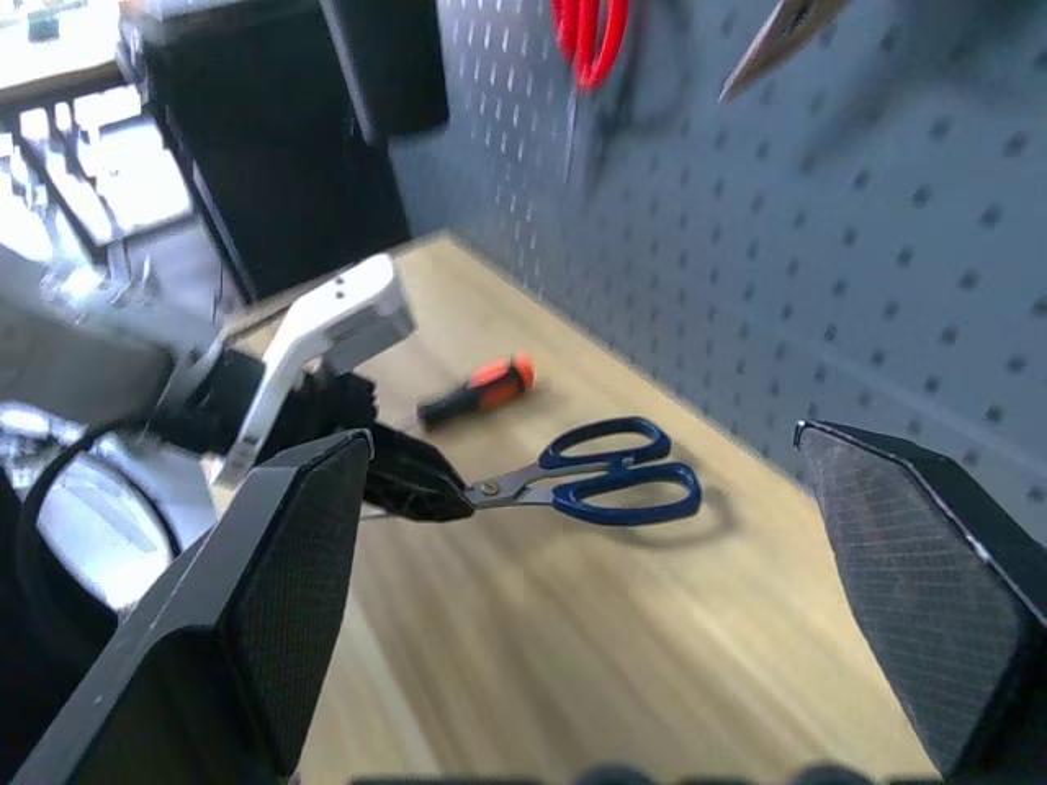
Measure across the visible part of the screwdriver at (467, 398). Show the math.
Actual size ≈ 8.7 cm
Edges: (422, 421), (532, 366)
Apparent size = √((532 - 422)² + (421 - 366)²) = 123 px
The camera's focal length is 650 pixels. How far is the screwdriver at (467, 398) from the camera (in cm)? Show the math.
Distance from the camera = focal length · actual size / apparent size = 650 · 8.7 / 123 = 46.0 cm
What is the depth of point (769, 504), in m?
0.36
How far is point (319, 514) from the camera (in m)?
0.08
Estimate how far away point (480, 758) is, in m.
0.29
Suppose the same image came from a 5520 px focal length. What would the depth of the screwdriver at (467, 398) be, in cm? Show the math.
Distance from the camera = focal length · actual size / apparent size = 5520 · 8.7 / 123 = 390.4 cm
